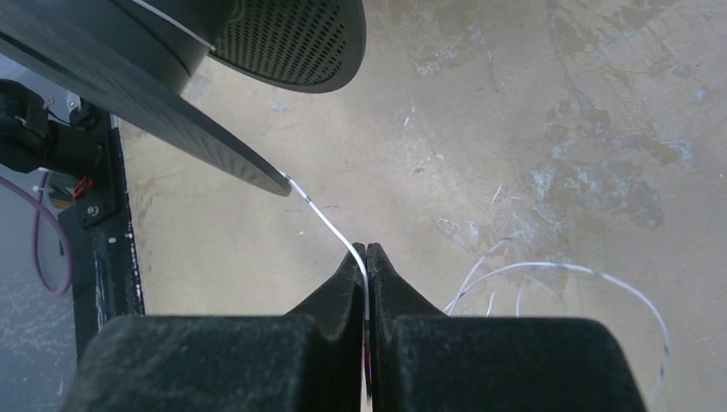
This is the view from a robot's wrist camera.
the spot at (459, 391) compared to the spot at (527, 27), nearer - the spot at (459, 391)
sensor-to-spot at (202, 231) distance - 43.7 centimetres
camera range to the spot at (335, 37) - 13.4 centimetres
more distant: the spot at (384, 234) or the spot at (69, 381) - the spot at (69, 381)
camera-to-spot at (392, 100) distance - 38.1 centimetres
